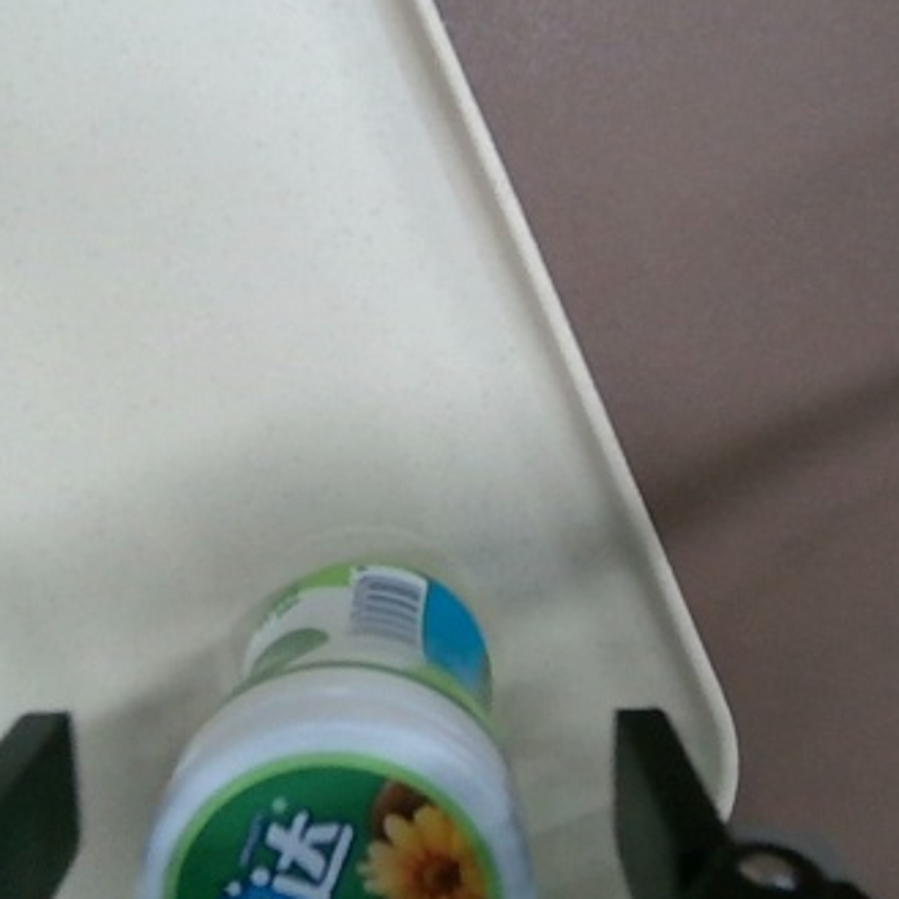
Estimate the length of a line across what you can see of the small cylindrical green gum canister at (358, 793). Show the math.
True size ~ 4.8 cm
Edges: (168, 793), (515, 793)
Size in the image = 515 - 168 = 347 px
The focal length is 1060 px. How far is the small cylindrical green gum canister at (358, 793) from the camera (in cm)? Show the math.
Distance from the camera = focal length * true size / size in the image = 1060 * 4.8 / 347 = 14.7 cm
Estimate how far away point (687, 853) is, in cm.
10.6
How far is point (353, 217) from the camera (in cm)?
21.1
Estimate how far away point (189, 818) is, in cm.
14.1
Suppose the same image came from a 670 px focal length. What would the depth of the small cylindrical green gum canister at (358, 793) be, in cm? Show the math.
Distance from the camera = focal length * true size / size in the image = 670 * 4.8 / 347 = 9.3 cm
